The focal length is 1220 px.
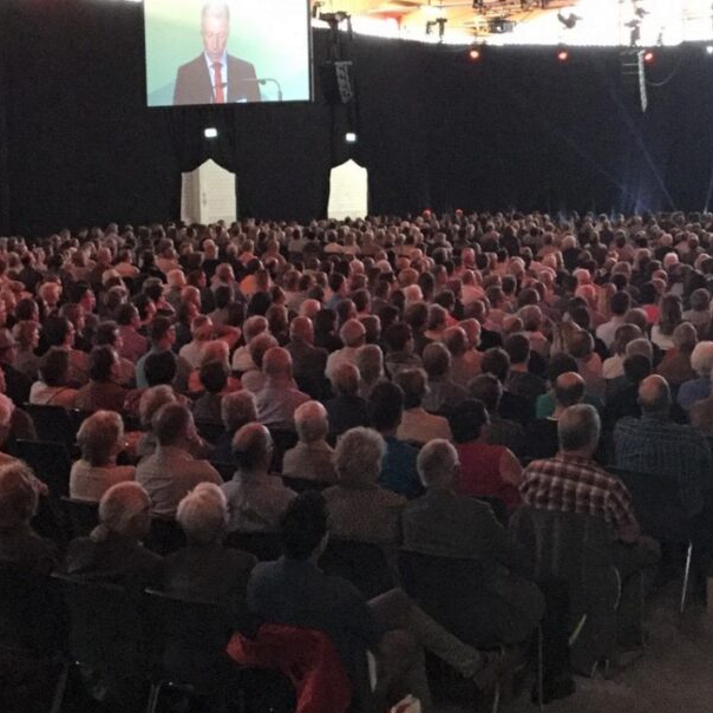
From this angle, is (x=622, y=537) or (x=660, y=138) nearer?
(x=622, y=537)

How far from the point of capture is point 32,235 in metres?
19.7

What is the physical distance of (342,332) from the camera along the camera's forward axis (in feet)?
25.0

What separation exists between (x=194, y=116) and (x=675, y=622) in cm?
1838

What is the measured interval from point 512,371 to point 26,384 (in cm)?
286

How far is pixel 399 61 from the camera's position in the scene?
26.3 meters

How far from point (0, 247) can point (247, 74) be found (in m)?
4.66

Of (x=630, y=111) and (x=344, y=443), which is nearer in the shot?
(x=344, y=443)

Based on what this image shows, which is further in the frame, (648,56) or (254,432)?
(648,56)

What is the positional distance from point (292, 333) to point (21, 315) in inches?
76.7

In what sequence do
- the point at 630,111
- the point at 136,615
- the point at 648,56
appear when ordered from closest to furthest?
the point at 136,615
the point at 648,56
the point at 630,111

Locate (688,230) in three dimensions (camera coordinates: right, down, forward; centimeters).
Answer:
(477, -180, 1719)

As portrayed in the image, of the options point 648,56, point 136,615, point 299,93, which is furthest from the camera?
point 648,56

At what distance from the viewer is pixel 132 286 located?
11.4m

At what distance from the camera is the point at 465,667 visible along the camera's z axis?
4.07 meters

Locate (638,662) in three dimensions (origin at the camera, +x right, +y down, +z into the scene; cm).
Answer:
(113, 123, 490)

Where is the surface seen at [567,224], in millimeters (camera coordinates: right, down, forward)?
(3715, -2322, 21266)

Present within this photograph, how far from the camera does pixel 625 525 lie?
4638mm

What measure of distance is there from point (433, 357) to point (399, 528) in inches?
90.8

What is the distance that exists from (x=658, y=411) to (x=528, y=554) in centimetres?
116

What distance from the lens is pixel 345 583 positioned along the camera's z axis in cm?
369

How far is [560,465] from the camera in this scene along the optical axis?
4694 millimetres

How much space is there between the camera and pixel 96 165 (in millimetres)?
20652
